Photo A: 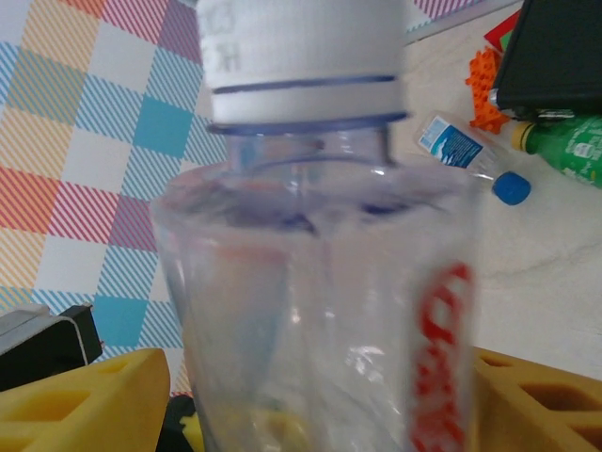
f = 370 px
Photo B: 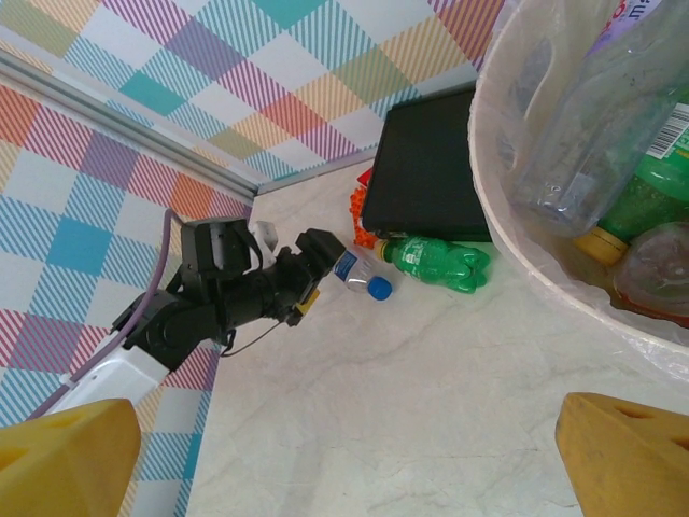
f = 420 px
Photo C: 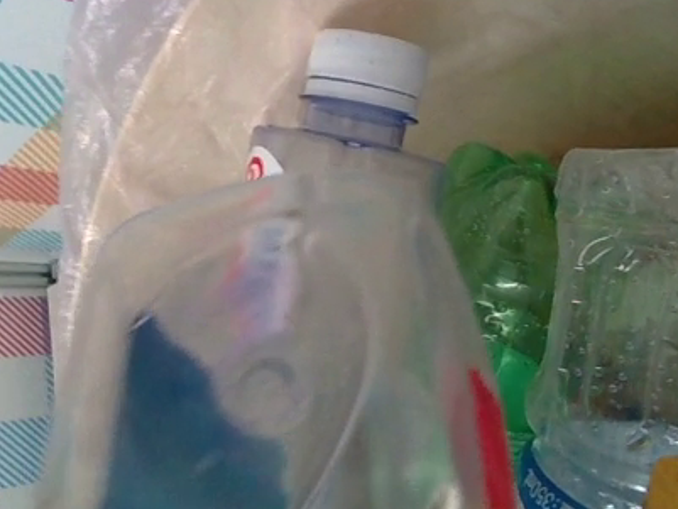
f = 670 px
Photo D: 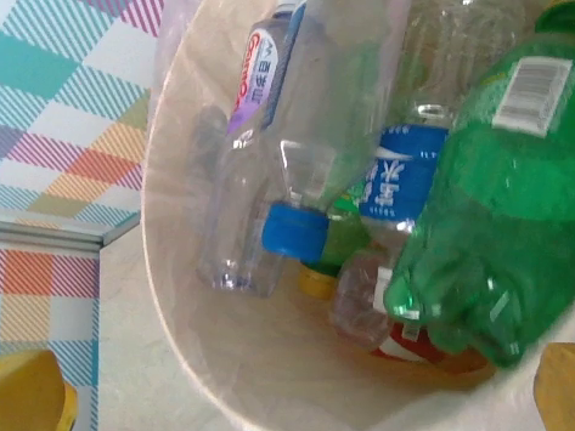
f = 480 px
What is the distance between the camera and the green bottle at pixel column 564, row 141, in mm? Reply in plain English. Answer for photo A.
The distance from the camera to the green bottle at pixel column 564, row 141 is 326mm.
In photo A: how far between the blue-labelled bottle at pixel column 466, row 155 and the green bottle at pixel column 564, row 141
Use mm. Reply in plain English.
The blue-labelled bottle at pixel column 466, row 155 and the green bottle at pixel column 564, row 141 are 98mm apart.
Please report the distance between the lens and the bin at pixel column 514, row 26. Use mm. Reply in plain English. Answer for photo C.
The distance from the camera to the bin at pixel column 514, row 26 comes out to 200mm.
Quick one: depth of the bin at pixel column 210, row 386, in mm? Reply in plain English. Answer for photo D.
The camera depth at the bin at pixel column 210, row 386 is 217mm.
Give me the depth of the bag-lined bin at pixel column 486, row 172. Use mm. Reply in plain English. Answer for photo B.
The camera depth at the bag-lined bin at pixel column 486, row 172 is 232mm.
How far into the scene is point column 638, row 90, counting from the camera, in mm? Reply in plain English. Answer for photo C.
Seen from the camera, point column 638, row 90 lies at a depth of 231mm.
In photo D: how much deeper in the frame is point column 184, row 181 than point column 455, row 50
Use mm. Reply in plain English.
The depth gap between point column 455, row 50 and the farther point column 184, row 181 is 92mm.
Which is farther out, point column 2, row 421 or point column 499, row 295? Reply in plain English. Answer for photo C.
For point column 2, row 421 versus point column 499, row 295, the deeper object is point column 2, row 421.
